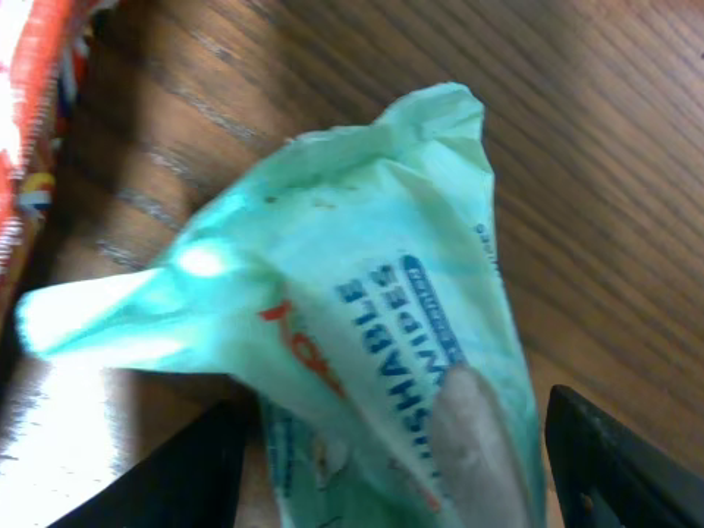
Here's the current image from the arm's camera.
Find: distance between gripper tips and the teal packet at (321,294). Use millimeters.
Around 42 millimeters, I'd say.
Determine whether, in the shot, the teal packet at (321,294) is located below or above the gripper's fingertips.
In the shot, the teal packet at (321,294) is above the gripper's fingertips.
